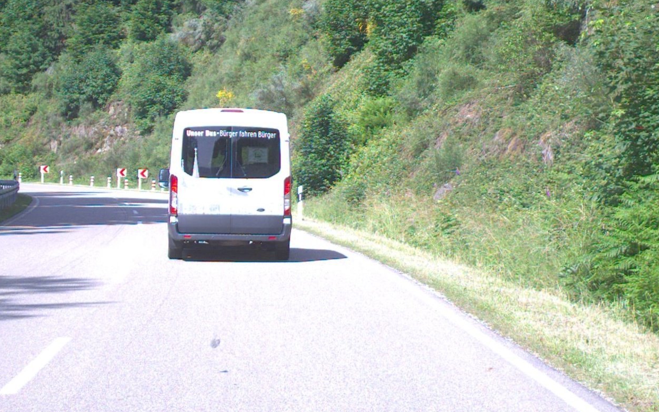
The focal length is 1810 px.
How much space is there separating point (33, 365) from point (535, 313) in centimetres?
670

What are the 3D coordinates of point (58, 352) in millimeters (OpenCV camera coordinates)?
(-2198, 1179, 14698)

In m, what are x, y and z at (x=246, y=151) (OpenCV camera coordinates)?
(-1.30, -0.84, 28.35)

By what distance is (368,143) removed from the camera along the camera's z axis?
2681 inches

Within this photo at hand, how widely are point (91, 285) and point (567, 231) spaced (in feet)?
27.4

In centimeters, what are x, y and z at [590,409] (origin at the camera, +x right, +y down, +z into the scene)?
(167, 129, 1162)

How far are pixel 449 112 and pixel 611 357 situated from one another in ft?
147

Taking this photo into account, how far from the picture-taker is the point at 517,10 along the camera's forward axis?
6493cm

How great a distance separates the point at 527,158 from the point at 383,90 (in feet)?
83.2

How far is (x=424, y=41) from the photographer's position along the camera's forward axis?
73533mm

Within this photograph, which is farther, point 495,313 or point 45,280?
point 45,280

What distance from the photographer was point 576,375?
1357 cm

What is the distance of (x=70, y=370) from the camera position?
13.4m

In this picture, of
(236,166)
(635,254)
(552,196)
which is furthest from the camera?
(552,196)

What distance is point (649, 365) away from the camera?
13.8 metres

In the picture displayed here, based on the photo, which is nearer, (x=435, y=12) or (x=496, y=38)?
(x=496, y=38)

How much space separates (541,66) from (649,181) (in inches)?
1313

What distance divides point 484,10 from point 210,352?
5510cm

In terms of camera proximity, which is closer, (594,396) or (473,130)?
(594,396)

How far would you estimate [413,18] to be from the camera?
73571 millimetres

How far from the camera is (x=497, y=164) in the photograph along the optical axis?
49.4 m

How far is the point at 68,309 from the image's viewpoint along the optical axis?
1916cm

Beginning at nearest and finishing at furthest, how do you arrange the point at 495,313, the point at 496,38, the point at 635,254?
1. the point at 495,313
2. the point at 635,254
3. the point at 496,38
